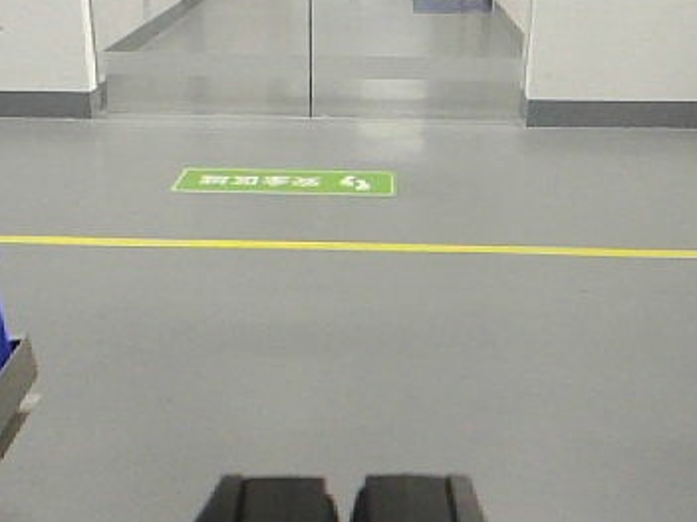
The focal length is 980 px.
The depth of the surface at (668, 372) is two hundred fifteen centimetres.
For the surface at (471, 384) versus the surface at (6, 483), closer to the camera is the surface at (6, 483).
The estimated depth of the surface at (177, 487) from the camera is one hundred seventy-three centimetres.
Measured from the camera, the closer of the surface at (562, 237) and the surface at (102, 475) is the surface at (102, 475).
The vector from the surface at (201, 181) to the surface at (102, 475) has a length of one hundred eighty centimetres.
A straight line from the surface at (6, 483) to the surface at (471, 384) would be ninety-five centimetres long.
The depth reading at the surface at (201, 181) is three hundred forty-three centimetres.
